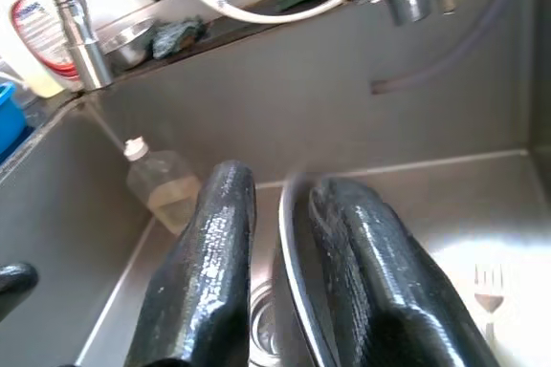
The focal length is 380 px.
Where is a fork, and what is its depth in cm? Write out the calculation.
Position in the image: (488, 275)
Edges: (487, 265), (492, 346)
Span in the image = √((492 - 487)² + (346 - 265)²) = 81 px
True span ≈ 7.5 cm
Depth = focal length × true span / span in the image = 380 × 7.5 / 81 = 35.2 cm
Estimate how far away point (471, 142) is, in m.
0.433
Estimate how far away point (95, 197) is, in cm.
53.2
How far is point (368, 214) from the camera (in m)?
0.071
